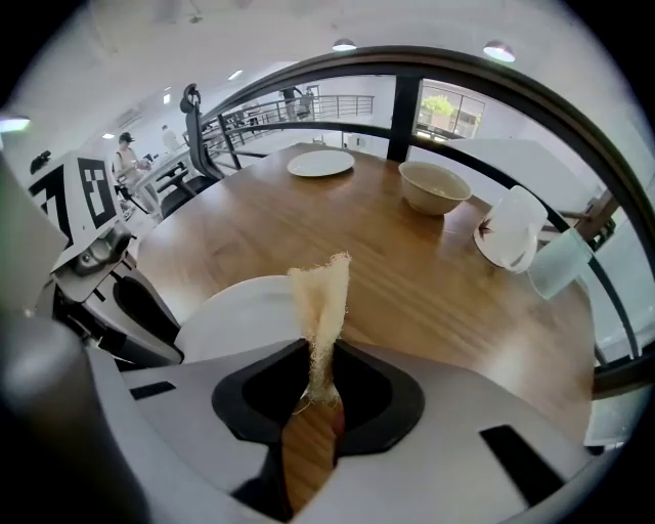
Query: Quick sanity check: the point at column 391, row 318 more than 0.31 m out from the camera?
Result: no
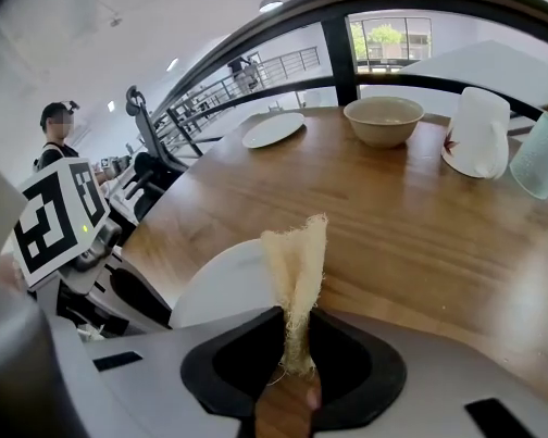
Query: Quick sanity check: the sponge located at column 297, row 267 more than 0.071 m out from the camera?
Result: yes
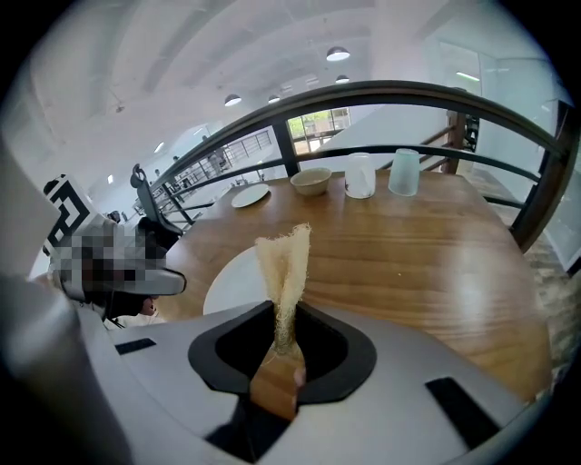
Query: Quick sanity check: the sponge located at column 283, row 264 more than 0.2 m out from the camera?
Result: no
